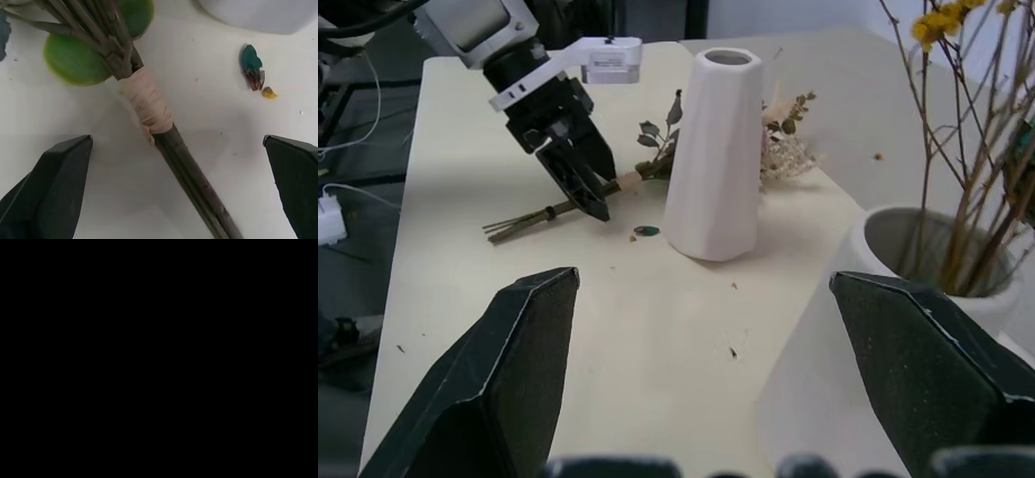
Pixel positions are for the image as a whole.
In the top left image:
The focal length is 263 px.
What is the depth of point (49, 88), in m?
0.117
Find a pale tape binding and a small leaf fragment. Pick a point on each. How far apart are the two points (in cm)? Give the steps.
Pale tape binding: at (147, 104), depth ≈ 10.1 cm
Small leaf fragment: at (250, 74), depth ≈ 13.0 cm
Offset in the image plane ≈ 5.4 cm
Depth offset = 13.0 − 10.1 = 2.9 cm
Distance = √(offset in the image plane² + depth offset²) = √(5.4² + 2.9²) = 6.1 cm
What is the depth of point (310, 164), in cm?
7.5
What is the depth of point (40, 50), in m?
0.118
